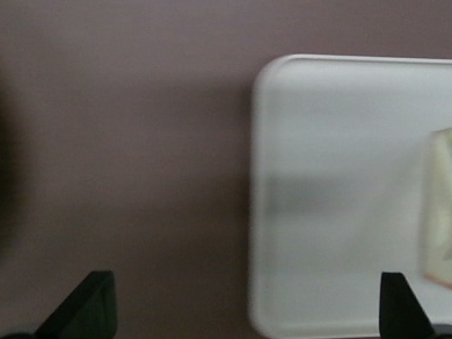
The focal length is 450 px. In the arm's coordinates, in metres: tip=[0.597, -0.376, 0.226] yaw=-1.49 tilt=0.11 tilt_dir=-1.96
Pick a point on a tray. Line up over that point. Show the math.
Tray: at (340, 197)
Where the gripper would land: (241, 139)
Error right in the picture ~ 0.085 m
Error up in the picture ~ -0.056 m
Picture right, in the arm's axes = (cos(yaw), sin(yaw)) = (cos(-1.49), sin(-1.49)) = (0.081, -0.997)
Picture up, in the arm's axes = (-sin(yaw), cos(yaw)) = (0.997, 0.081)
Move = error right * picture right + error up * picture up = 0.085 * (0.081, -0.997) + (-0.056) * (0.997, 0.081) = (-0.049, -0.089) m
New position = tip + move = (0.597, -0.376) + (-0.049, -0.089) = (0.548, -0.465) m
Distance to move = sqrt((-0.049)**2 + (-0.089)**2) = 0.102 m
Lined up before the move (within 0.02 m)? 0.102 >= 0.02, so no
